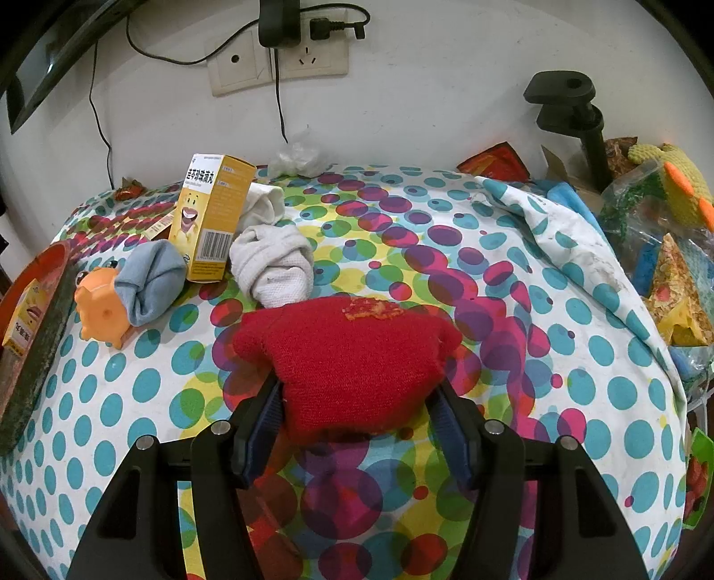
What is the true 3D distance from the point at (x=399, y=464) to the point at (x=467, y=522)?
around 4.3 cm
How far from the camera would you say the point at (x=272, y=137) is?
around 28.6 cm
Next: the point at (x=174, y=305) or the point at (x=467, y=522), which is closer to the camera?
the point at (x=467, y=522)
